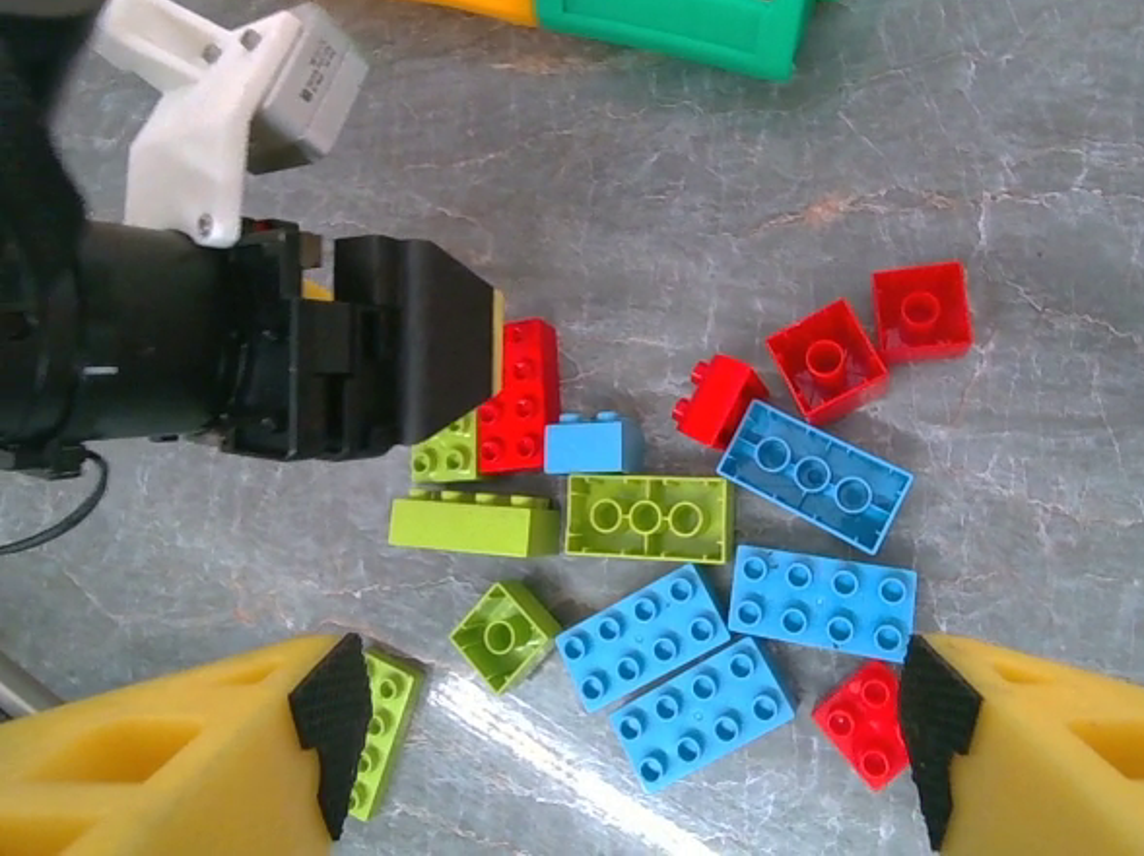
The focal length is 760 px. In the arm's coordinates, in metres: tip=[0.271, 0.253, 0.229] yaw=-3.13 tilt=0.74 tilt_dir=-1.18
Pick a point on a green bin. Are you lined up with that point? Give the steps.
Green bin: pixel (661, 32)
Where the gripper would land if lowered straight down: (804, 593)
Error right in the picture ≈ -0.045 m
Error up in the picture ≈ 0.227 m
Picture right, in the arm's axes = (cos(yaw), sin(yaw)) = (cos(-3.13), sin(-3.13)) = (-1.000, -0.012)
Picture up, in the arm's axes = (-sin(yaw), cos(yaw)) = (0.012, -1.000)
Move = error right × picture right + error up × picture up = -0.045 × (-1.000, -0.012) + 0.227 × (0.012, -1.000) = (0.048, -0.226) m
Goal = tip + move = (0.271, 0.253) + (0.048, -0.226) = (0.319, 0.027) m
Distance to move = √(0.048² + (-0.226)²) = 0.231 m
Lined up (within 0.02 m)? 0.231 ≥ 0.02, so no
